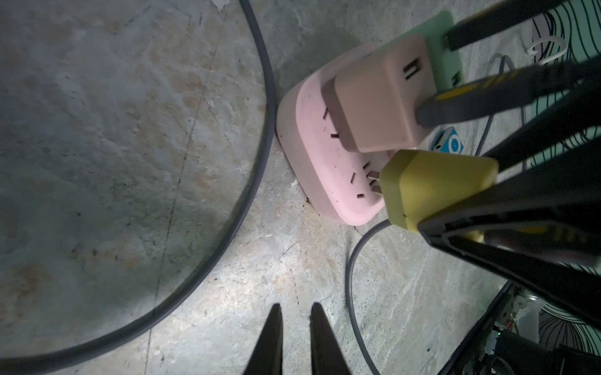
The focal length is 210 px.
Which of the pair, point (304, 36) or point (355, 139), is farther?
point (304, 36)

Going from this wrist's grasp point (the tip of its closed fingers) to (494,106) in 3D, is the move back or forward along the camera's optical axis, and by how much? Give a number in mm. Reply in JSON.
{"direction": "back", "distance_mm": 28}

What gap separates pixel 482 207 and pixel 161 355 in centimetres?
16.5

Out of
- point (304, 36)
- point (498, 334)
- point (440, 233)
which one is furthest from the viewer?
point (498, 334)

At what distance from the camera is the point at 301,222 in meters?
0.155

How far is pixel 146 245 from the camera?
0.108 m

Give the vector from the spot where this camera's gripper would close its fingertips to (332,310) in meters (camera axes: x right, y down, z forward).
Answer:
(0.030, 0.042, 0.080)

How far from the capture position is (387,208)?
12.5 centimetres

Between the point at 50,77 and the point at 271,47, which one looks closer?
the point at 50,77

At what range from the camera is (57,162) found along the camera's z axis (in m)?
0.091

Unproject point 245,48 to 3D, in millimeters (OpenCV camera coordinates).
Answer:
(-31, -81, 128)

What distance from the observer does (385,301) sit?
21.0cm

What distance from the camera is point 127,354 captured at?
0.107 m

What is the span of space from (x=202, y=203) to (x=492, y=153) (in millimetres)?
148

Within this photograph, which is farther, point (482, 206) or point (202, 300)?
point (202, 300)

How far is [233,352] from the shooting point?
0.135m

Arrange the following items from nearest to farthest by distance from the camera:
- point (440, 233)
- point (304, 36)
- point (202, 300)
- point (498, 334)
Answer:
point (440, 233) < point (202, 300) < point (304, 36) < point (498, 334)

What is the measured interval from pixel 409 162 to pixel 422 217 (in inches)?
1.10

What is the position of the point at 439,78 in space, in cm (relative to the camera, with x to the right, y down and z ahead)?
(6.3, -4.7, 9.3)

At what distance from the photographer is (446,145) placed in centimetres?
22.8

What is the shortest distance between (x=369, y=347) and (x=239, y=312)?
0.468ft

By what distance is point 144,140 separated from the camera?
106 millimetres

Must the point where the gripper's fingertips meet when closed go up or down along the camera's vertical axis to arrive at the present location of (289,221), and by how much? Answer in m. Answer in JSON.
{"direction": "up", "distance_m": 0.030}

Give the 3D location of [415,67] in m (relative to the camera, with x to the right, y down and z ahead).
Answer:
(0.048, -0.047, 0.085)

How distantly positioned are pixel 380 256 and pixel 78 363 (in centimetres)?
21.0

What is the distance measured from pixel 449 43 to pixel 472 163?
5.0 centimetres

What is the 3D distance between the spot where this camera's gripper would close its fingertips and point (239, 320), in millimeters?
61
